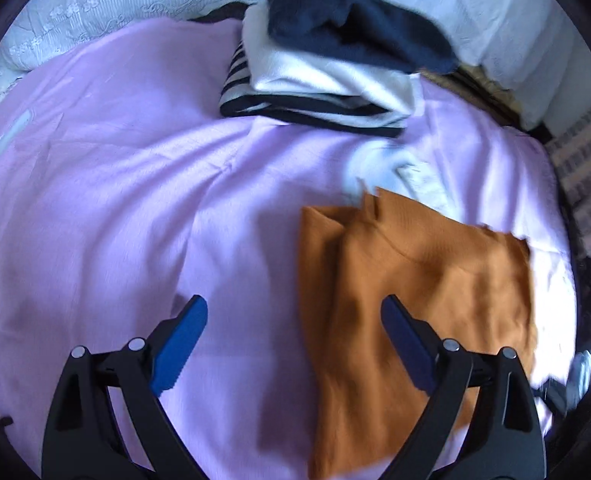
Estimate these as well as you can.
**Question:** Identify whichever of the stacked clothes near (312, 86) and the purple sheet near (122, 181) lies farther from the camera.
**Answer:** The stacked clothes lies farther out.

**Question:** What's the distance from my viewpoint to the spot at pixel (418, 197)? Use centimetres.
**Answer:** Close to 20.9 cm.

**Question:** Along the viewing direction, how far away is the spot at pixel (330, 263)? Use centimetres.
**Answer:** Close to 13.9 cm.

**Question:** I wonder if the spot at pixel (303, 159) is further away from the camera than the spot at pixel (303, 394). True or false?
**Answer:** true

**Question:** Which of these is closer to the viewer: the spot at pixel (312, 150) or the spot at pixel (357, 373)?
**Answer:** I'd say the spot at pixel (357, 373).

